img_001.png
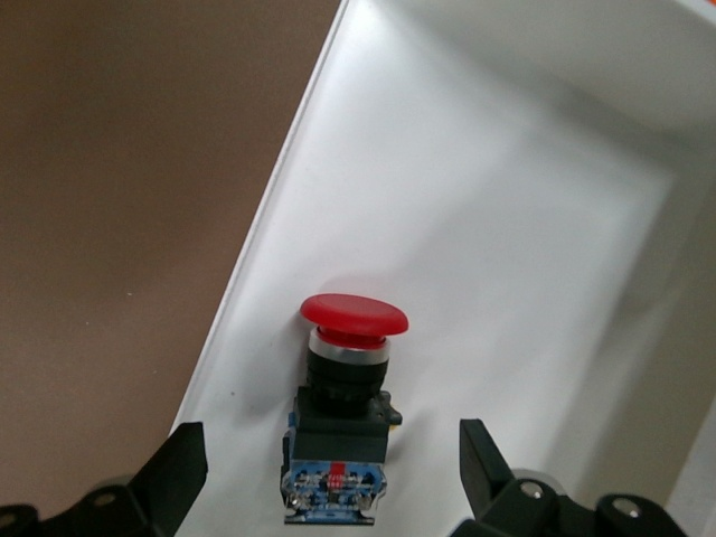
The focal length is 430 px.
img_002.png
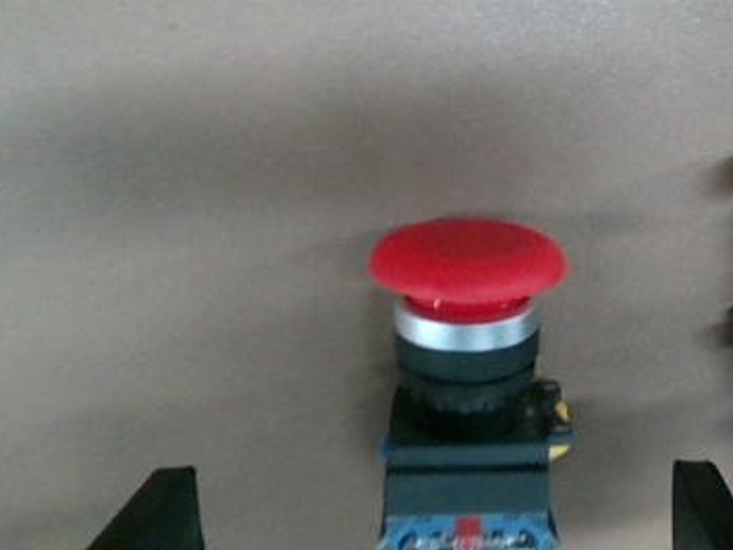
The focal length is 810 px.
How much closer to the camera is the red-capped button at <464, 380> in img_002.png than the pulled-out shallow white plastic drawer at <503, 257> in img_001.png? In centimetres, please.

2.7 centimetres.

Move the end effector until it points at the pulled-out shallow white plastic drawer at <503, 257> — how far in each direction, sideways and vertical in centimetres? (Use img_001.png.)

Right 7.2 centimetres, up 6.2 centimetres.

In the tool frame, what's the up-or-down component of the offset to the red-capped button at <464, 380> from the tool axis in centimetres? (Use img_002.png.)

Up 2.3 centimetres.

